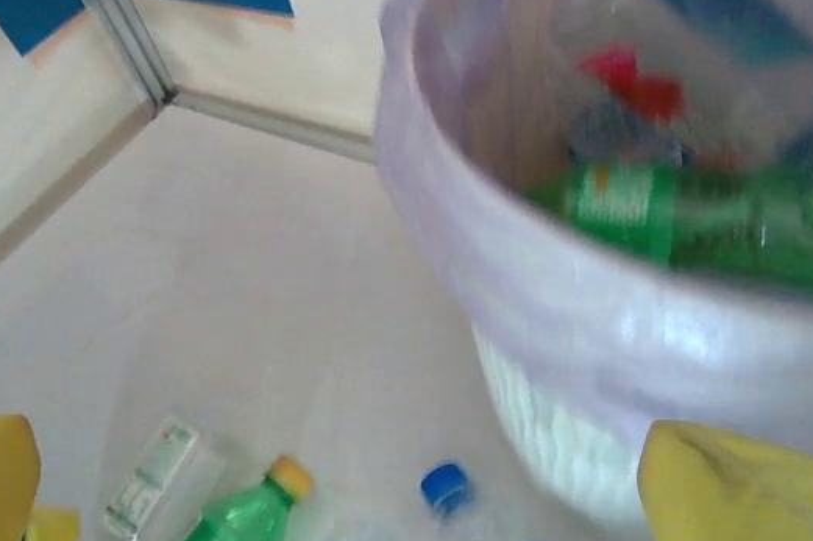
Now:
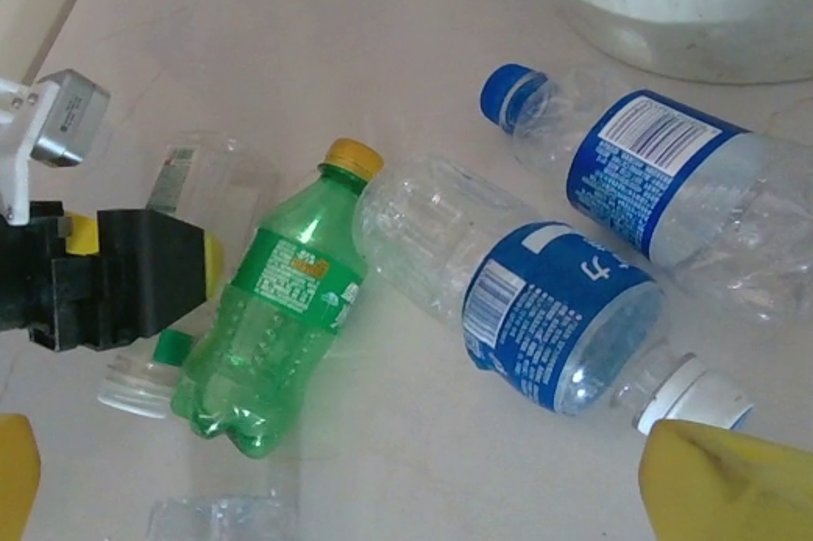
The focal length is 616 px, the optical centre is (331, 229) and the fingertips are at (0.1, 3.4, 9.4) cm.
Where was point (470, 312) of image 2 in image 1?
out of view
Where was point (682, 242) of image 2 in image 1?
out of view
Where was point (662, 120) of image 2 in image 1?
out of view
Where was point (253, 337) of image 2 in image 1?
out of view
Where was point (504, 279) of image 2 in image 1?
out of view
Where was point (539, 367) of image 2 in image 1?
out of view
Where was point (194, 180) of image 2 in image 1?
[185, 464]
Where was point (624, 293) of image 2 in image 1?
out of view
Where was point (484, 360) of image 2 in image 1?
out of view
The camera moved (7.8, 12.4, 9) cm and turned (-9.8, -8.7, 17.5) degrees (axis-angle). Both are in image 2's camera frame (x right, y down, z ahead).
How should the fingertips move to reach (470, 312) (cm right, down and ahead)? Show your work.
Match in image 1: out of view, so can't triangulate
Estimated depth ≈ 23.2 cm
Right of the camera = (x − centre x) × depth / focal length = (470 − 331) × 23.2 / 616 = 5.2 cm
Down from the camera = (y − centre y) × depth / focal length = (312 − 229) × 23.2 / 616 = 3.1 cm
From the fingertips = (right, down, depth) − fingertips = (5.2, 3.1, 23.2) − (0.1, 3.4, 9.4) = (5.1, -0.3, 13.8) cm
Would closing now pinch that exact spot? no
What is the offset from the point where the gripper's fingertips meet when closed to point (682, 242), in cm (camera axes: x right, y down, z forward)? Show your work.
Match in image 1: out of view, so can't triangulate
Estimated depth ≈ 20.5 cm
Right of the camera = (x − centre x) × depth / focal length = (682 − 331) × 20.5 / 616 = 11.7 cm
Down from the camera = (y − centre y) × depth / focal length = (242 − 229) × 20.5 / 616 = 0.4 cm
From the fingertips = (right, down, depth) − fingertips = (11.7, 0.4, 20.5) − (0.1, 3.4, 9.4) = (11.6, -3.0, 11.1) cm
Would closing now pinch that exact spot? no
